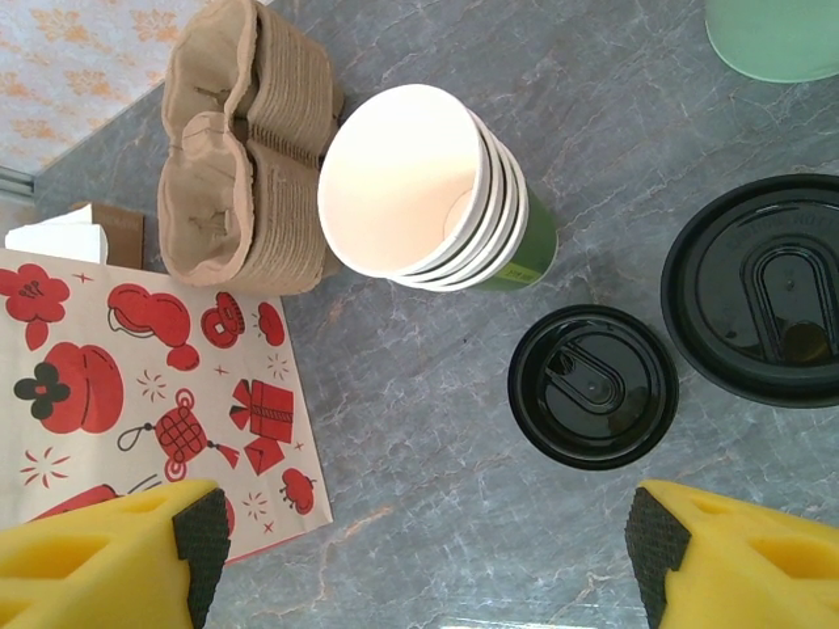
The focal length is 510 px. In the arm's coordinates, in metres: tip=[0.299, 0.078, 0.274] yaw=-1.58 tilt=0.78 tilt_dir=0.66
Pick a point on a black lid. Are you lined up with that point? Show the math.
Black lid: pixel (593, 383)
Spot straight below the gripper: (637, 419)
Error right in the image: about -0.023 m
Error up in the image: about 0.020 m
Image right, in the arm's axes = (cos(yaw), sin(yaw)) = (cos(-1.58), sin(-1.58)) = (-0.009, -1.000)
Image up, in the arm's axes = (-sin(yaw), cos(yaw)) = (1.000, -0.009)
Move = error right * image right + error up * image up = -0.023 * (-0.009, -1.000) + 0.020 * (1.000, -0.009) = (0.020, 0.023) m
Goal = tip + move = (0.299, 0.078) + (0.020, 0.023) = (0.319, 0.101) m
Distance to move = sqrt(0.020^2 + 0.023^2) = 0.030 m
Lined up (within 0.02 m)? 0.030 >= 0.02, so no
